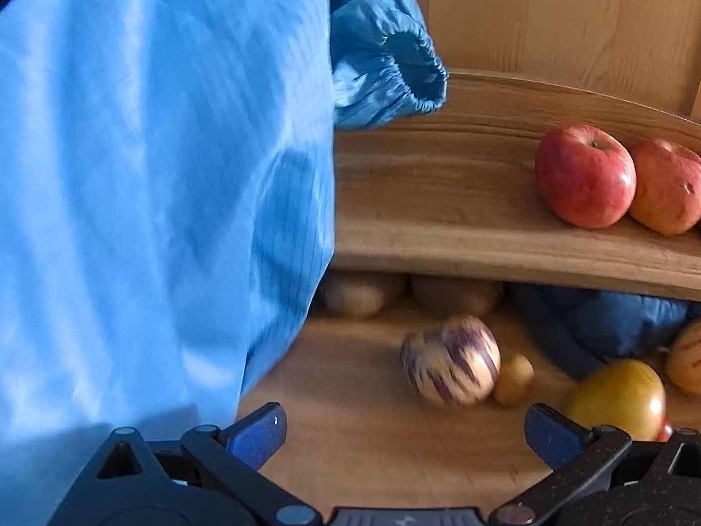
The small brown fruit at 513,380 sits 20.6 cm from the camera.
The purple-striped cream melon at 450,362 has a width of 5.1 cm.
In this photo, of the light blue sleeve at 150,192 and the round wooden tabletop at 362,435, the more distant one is the round wooden tabletop.
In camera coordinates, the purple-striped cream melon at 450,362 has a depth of 19.1 cm.
